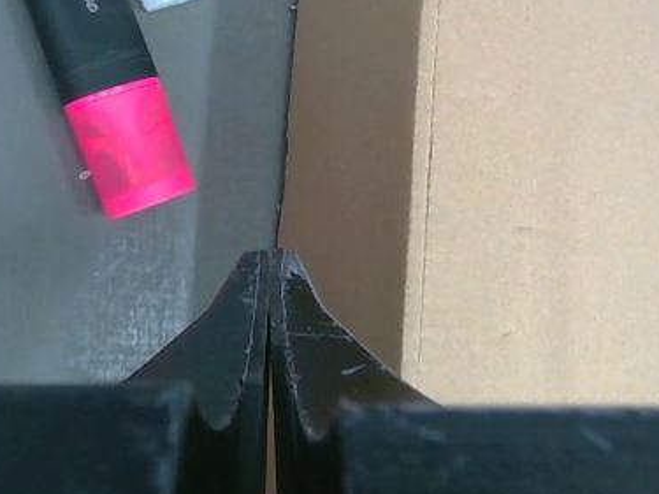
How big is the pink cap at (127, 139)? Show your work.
Real span ≈ 3.2 cm
Endpoints: (110, 88), (150, 206)
Apparent span = √((150 − 110)² + (206 − 88)²) = 125 px
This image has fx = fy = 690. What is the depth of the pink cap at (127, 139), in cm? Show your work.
Depth = focal length × real span ÷ apparent span = 690 × 3.2 ÷ 125 = 17.7 cm
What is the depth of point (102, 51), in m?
0.175
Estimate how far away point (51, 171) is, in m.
0.182
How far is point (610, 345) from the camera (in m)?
0.207
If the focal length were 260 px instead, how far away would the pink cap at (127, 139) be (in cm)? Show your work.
Depth = focal length × real span ÷ apparent span = 260 × 3.2 ÷ 125 = 6.7 cm
